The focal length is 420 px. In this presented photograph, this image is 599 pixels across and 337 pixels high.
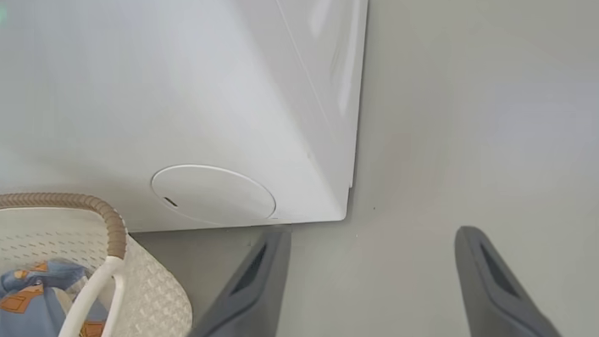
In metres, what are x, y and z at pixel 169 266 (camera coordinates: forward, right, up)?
(0.470, -0.138, -0.105)

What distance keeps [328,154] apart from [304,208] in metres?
0.057

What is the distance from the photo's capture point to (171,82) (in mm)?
272

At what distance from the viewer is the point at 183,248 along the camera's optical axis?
1.569ft

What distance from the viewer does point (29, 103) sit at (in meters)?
0.309

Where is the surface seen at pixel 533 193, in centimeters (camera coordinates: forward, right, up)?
(38.1, 22.6, -2.4)

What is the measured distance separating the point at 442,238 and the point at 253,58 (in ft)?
0.821

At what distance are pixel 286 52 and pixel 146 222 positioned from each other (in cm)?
25.9

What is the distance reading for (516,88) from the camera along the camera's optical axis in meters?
0.464

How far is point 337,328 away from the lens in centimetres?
37.2

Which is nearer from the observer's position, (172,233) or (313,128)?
(313,128)

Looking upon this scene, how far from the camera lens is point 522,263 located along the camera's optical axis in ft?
1.141

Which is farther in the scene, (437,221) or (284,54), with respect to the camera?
(437,221)

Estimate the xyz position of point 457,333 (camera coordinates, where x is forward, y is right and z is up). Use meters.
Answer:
(0.334, 0.130, -0.137)

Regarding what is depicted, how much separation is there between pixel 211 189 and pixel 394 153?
204mm

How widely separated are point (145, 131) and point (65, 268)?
22.7 centimetres

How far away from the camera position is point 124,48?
0.253 meters

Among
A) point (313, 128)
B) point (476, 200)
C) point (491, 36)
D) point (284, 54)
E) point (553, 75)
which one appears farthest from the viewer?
point (491, 36)

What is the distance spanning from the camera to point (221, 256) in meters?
0.455

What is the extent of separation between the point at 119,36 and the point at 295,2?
0.423 ft

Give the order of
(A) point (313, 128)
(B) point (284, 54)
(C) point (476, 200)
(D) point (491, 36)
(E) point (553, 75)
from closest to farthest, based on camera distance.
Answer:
(B) point (284, 54) < (A) point (313, 128) < (C) point (476, 200) < (E) point (553, 75) < (D) point (491, 36)

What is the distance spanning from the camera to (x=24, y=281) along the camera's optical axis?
449mm
